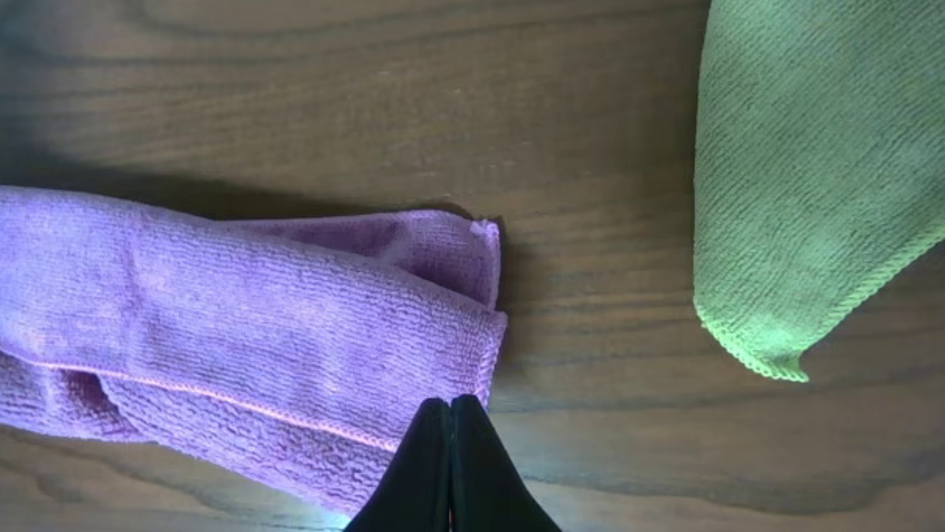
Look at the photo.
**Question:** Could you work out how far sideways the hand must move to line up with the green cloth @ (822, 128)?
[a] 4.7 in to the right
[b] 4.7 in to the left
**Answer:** a

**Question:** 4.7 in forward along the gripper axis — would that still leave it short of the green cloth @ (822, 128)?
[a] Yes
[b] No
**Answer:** b

